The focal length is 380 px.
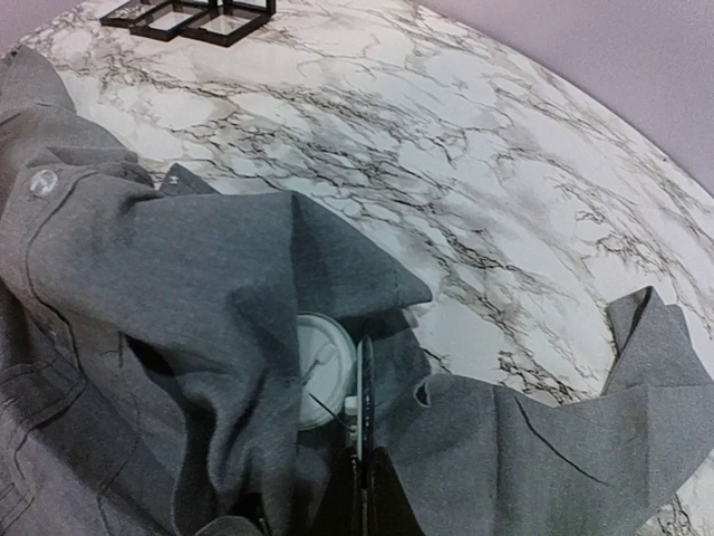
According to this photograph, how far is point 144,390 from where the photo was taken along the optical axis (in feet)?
0.357

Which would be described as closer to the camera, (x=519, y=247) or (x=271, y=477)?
(x=271, y=477)

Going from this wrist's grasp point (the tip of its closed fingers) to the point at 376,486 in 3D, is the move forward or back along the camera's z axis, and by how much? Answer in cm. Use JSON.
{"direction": "back", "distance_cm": 2.1}

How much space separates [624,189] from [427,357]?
0.259 m

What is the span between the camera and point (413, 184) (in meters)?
0.248

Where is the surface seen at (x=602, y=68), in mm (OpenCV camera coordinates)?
(279, -226, 332)

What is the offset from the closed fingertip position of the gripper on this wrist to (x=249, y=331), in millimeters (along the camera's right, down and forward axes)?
(-31, -35, 8)

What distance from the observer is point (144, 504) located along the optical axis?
0.400 ft

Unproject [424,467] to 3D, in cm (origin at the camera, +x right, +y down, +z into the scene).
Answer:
(2.9, 8.8, 14.9)

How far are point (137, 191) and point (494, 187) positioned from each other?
226 millimetres

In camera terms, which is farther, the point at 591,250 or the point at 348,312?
the point at 591,250

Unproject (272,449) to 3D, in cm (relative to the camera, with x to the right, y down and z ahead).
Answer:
(-2.3, 4.9, 9.3)

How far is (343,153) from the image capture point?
253mm

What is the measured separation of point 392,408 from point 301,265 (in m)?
0.079

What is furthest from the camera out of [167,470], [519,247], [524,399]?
[519,247]

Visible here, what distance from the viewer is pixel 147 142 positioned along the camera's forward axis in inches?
9.43

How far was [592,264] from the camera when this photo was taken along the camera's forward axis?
23.8cm

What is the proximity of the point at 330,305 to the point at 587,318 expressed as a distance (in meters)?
0.174

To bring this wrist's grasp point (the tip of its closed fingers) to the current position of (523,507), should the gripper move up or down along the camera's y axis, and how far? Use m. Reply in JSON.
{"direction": "down", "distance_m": 0.061}

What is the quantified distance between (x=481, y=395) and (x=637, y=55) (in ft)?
1.307

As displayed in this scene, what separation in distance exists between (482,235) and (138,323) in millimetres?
203

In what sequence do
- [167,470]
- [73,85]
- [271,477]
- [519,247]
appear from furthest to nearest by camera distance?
[73,85] > [519,247] > [167,470] > [271,477]

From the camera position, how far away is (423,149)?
0.266 m

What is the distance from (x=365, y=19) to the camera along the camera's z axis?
36.4 cm

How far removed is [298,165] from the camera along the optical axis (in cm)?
24.3

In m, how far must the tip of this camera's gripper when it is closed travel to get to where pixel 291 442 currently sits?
0.021

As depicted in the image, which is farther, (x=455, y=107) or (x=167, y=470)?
(x=455, y=107)
